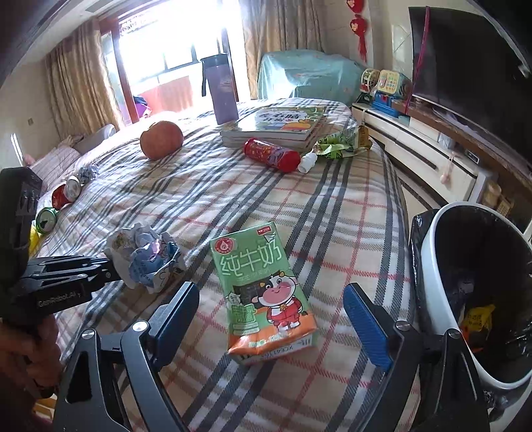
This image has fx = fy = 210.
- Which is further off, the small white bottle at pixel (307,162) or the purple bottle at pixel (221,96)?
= purple bottle
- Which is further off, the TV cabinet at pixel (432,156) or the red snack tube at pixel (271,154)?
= TV cabinet
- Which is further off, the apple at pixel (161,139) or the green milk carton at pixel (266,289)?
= apple
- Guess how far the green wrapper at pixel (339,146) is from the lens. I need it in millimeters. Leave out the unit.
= 243
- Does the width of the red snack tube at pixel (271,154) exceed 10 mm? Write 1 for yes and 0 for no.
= 1
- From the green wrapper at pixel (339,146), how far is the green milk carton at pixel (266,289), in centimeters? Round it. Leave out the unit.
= 21
